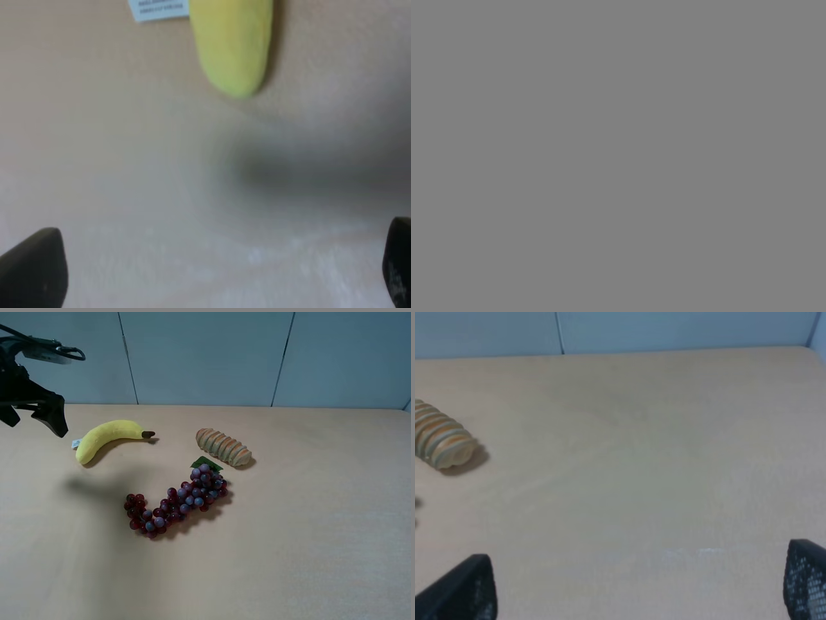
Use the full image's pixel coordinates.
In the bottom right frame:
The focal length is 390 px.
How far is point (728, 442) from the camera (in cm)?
53.1
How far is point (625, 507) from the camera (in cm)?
45.1
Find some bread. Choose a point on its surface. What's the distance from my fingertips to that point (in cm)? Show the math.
Where the fingertips would meet: pixel (629, 563), depth ≈ 12.0 cm
Bread: pixel (444, 444), depth ≈ 46.0 cm
Ahead = object depth - fingertip depth = 46.0 - 12.0 = 34.0 cm
Right of the fingertips ≈ -21.0 cm
Down from the fingertips ≈ -5.6 cm
Straight-line distance = √(ahead² + right² + down²) = √(34.0² + (-21.0)² + (-5.6)²) = 40.4 cm
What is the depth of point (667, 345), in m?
0.693
